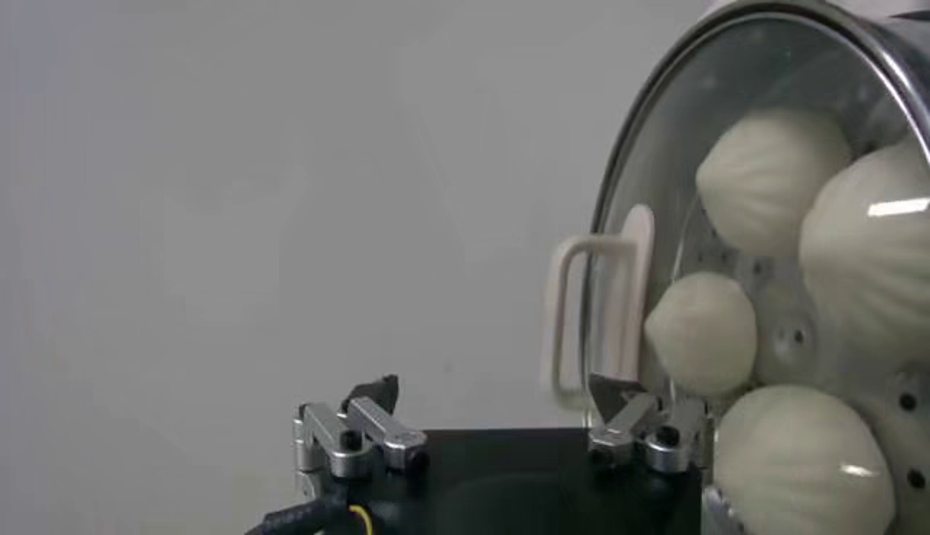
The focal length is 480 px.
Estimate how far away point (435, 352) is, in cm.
52.3
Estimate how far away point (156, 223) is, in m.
0.517
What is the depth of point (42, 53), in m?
0.515
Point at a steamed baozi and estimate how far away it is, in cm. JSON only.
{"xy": [770, 175], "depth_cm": 22.8}
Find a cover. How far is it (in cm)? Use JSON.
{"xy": [756, 86], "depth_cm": 24.7}
